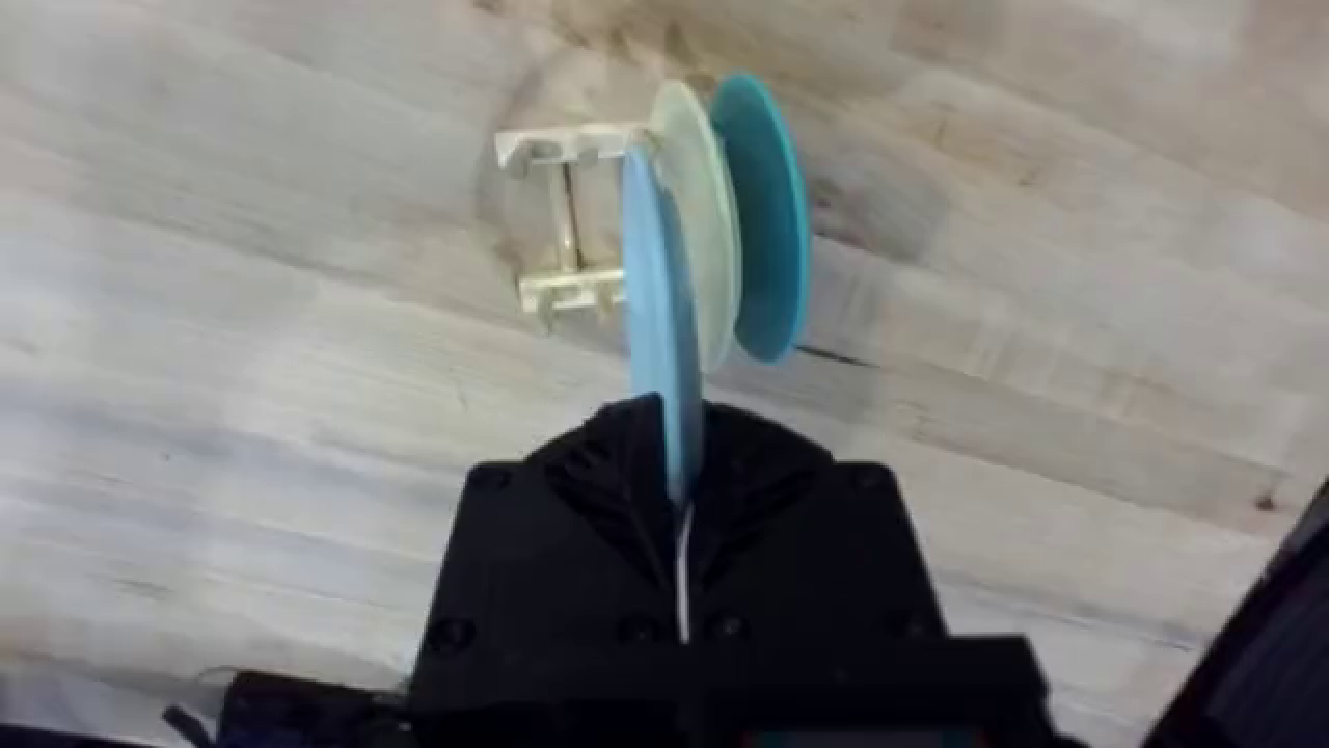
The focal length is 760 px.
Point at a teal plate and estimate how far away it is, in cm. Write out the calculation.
Location: (767, 208)
Edge pixels: (748, 75), (781, 356)
Size in pixels = sqrt((781 - 748)^2 + (356 - 75)^2) = 283 px
Actual size ≈ 10.3 cm
Distance = focal length * actual size / size in pixels = 760 * 10.3 / 283 = 27.7 cm
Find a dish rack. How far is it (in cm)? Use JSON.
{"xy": [563, 229], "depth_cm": 36.0}
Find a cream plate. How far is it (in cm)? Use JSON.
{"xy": [702, 219], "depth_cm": 27.6}
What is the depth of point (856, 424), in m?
0.420
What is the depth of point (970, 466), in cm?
43.8
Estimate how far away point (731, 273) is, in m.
0.258
